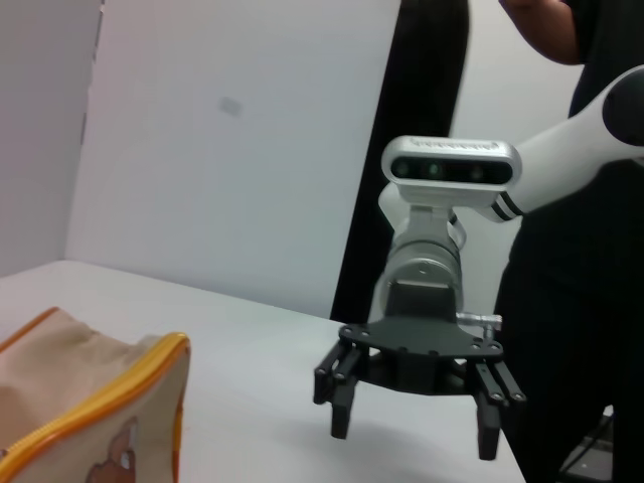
(1) So how far away from us is the spot at (x=174, y=28) in this picture? In centimeters, please. Roughly is fine. Return JSON.
Solution: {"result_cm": 86}
(2) So how far away from us is the spot at (x=435, y=372) in this picture? In centimeters, please. Roughly is fine. Return JSON.
Solution: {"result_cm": 37}
(3) So how far away from us is the spot at (x=293, y=296) in this picture? In centimeters, please. Roughly is fine. Return JSON.
Solution: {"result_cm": 89}
(4) So how far away from us is the spot at (x=542, y=372) in this picture? In centimeters, please. Roughly is fine. Return JSON.
Solution: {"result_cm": 80}
(5) So how far away from us is the spot at (x=184, y=145) in this picture? In centimeters, please. Roughly is fine. Return JSON.
Solution: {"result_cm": 87}
